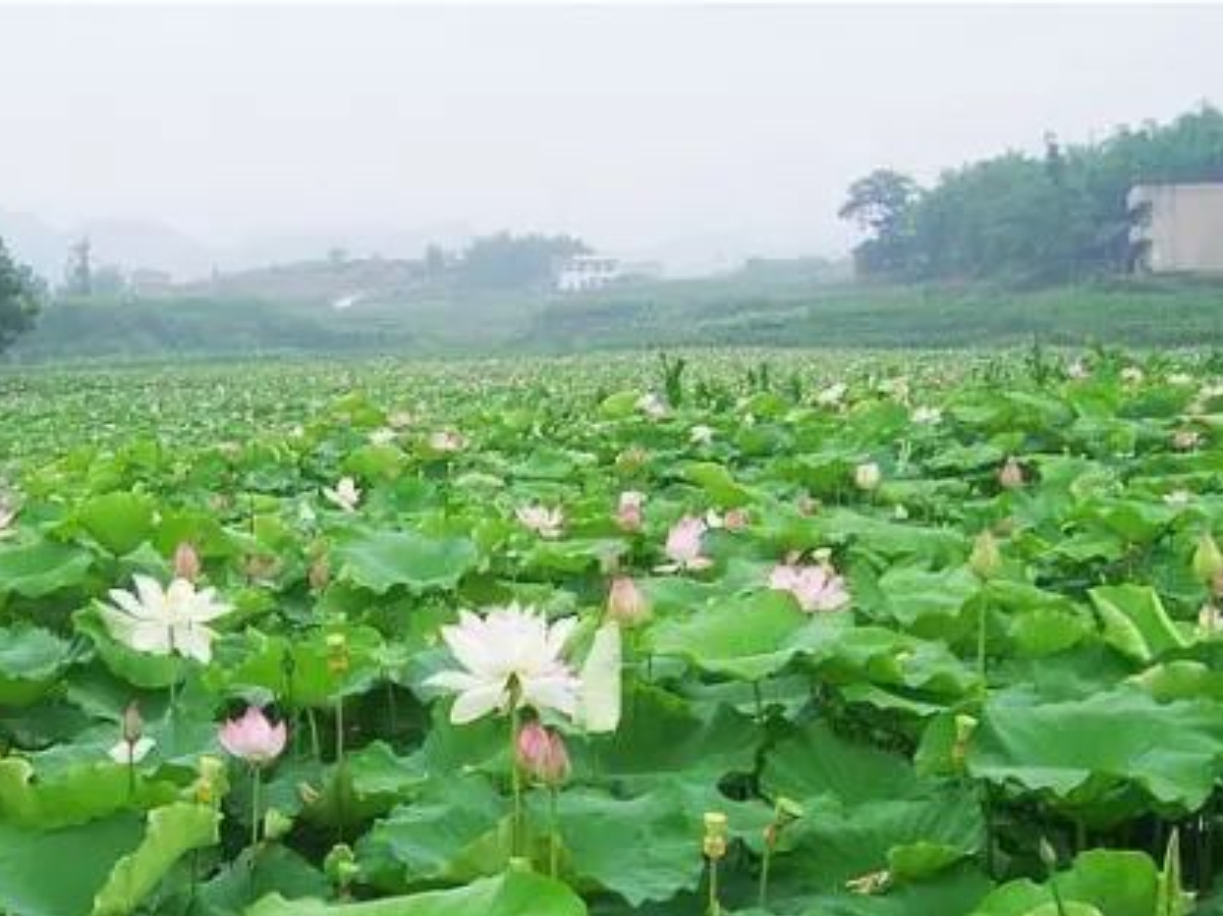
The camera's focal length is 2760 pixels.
> Report the depth value at the white lotus flower near (508, 664). No need to be exact.
Maybe 12 ft.
> which of point (514, 661) and point (717, 752) does the camera see from farther away
The farther one is point (717, 752).
> Depth estimate for point (1136, 899), please. No need to be exact.
Close to 12 ft.
> point (13, 876) further than 5 ft from cam
True or false?
true
> distance from point (1136, 899) to point (514, 661)? No need to be exact.
Looks like 3 ft.
